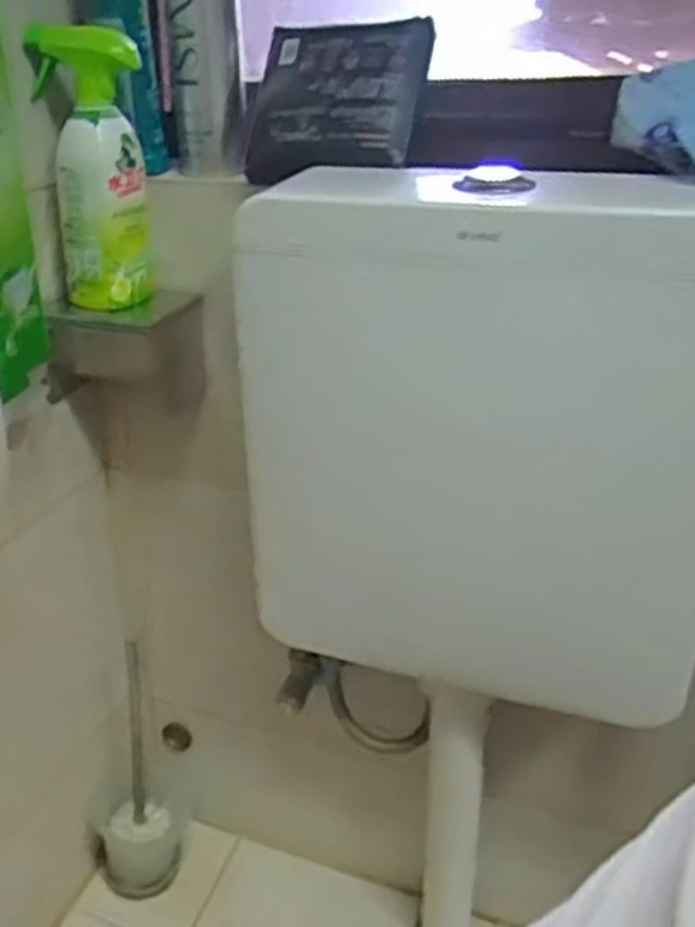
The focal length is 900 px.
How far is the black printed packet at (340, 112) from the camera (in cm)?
74.4
